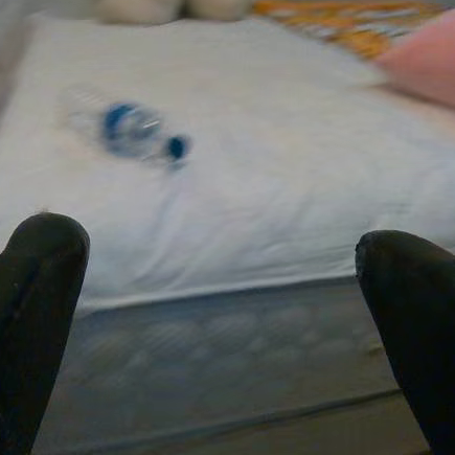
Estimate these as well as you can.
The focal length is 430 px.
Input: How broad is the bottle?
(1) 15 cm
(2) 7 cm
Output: 2
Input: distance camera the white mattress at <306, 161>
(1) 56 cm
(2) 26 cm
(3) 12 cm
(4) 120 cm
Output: 1
